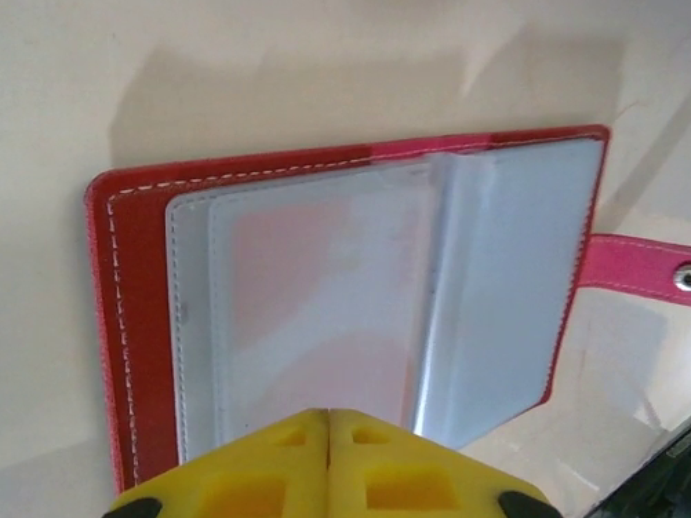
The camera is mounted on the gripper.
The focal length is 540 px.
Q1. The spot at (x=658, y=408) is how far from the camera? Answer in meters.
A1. 0.344 meters

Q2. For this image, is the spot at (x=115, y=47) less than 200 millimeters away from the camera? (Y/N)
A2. Y

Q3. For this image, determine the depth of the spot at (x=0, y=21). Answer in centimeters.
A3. 6.9 centimeters

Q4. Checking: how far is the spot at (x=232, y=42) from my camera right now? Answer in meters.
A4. 0.091 meters

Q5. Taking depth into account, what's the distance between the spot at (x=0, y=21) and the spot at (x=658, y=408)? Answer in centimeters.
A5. 38.5 centimeters

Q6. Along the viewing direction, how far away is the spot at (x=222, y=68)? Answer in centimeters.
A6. 9.1 centimeters

